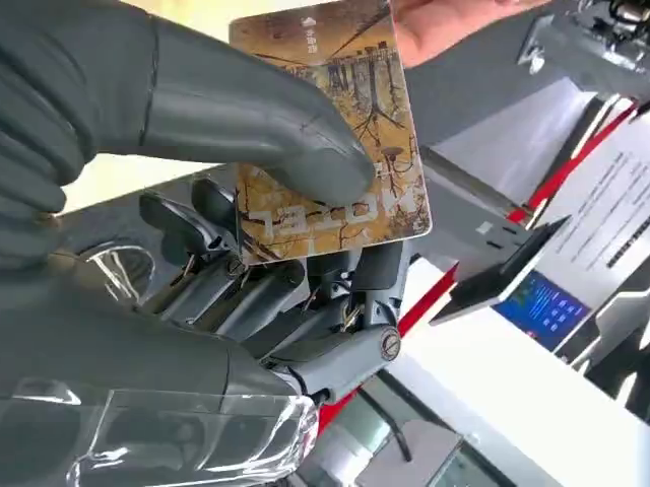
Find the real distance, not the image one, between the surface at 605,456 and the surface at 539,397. 21.1 inches.
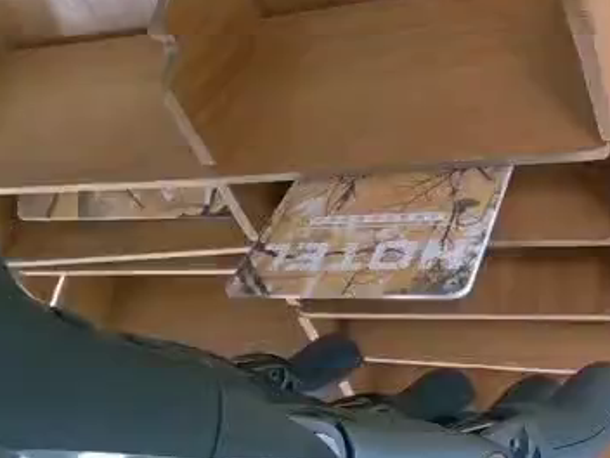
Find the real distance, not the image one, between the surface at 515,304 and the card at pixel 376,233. 2.3 inches.
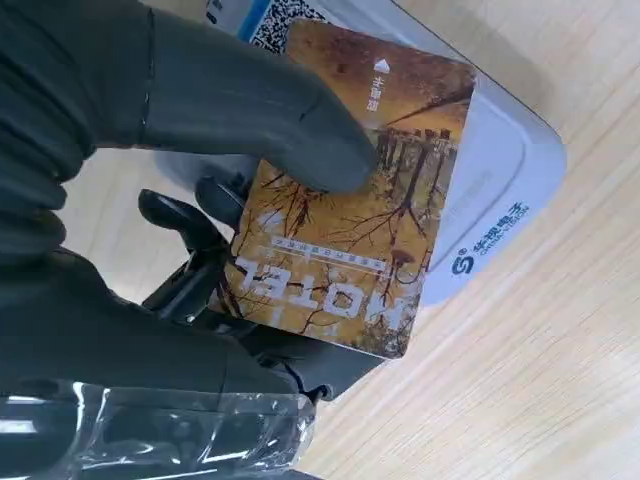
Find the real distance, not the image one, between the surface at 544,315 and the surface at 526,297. 0.6 inches.
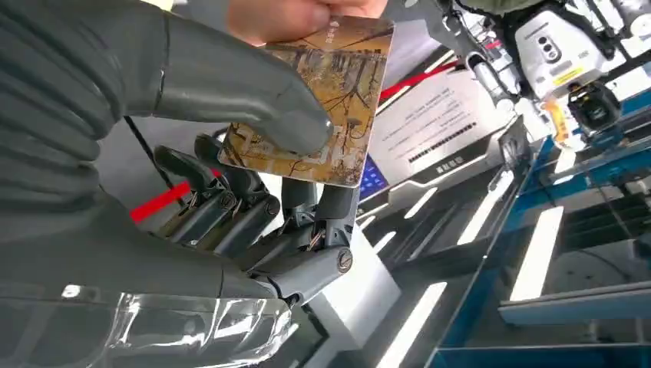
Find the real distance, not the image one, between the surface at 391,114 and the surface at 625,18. 191.1 inches.
